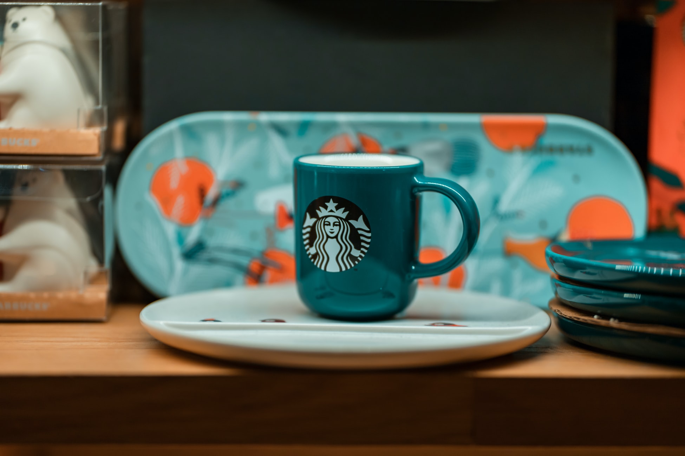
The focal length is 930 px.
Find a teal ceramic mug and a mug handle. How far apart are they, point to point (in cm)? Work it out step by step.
Teal ceramic mug: pixel (367, 232), depth ≈ 60.0 cm
Mug handle: pixel (466, 221), depth ≈ 59.6 cm
Gap across the image ≈ 6.4 cm
Depth gap = 60.0 - 59.6 = 0.4 cm
Total distance = sqrt(gap across the image^2 + depth gap^2) = sqrt(6.4^2 + 0.4^2) = 6.4 cm
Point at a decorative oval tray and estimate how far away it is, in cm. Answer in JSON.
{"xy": [247, 194], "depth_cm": 71.3}
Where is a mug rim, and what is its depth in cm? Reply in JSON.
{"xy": [357, 167], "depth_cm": 59.3}
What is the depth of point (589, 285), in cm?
57.9
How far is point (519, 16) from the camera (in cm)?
71.5
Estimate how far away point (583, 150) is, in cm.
71.0
